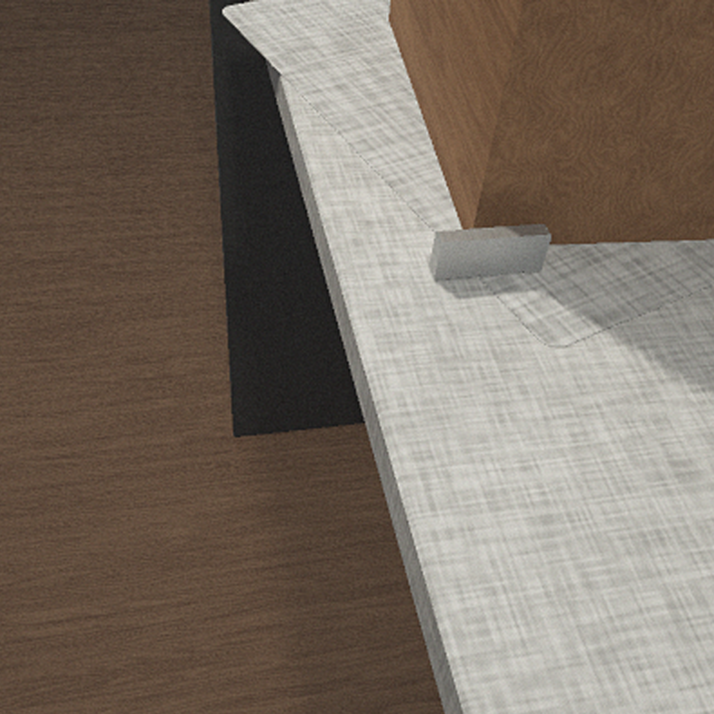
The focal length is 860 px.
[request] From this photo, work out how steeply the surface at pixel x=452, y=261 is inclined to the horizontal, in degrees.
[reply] 90 deg.
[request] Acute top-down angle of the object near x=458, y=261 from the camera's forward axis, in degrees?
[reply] 74 deg.
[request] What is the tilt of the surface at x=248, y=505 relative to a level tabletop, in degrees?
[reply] 0 deg.
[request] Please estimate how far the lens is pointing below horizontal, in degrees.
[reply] 46 deg.
